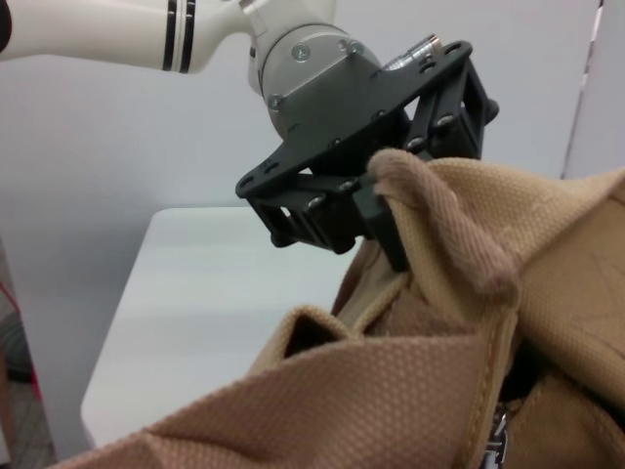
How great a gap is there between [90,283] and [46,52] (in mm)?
543

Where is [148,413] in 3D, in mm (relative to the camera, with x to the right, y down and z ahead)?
(-138, 145, 484)

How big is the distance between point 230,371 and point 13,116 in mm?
459

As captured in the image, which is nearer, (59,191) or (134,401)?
(134,401)

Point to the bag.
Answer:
(410, 391)

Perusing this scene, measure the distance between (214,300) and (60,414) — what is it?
0.520 m

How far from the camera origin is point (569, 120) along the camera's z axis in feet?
2.773

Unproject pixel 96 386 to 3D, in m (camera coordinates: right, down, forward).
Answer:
(-0.191, 0.129, 0.513)

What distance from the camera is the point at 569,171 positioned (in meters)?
0.877

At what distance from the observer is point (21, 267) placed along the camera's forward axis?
845 millimetres

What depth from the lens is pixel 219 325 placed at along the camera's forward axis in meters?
0.593

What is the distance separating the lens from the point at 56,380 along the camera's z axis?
3.105 ft

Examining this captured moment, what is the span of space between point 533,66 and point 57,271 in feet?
2.370

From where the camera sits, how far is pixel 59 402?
968 mm

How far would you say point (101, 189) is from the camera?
80.4 centimetres

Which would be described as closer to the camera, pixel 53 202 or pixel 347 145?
pixel 347 145

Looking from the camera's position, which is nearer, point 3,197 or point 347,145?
point 347,145

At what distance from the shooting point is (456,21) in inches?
30.20
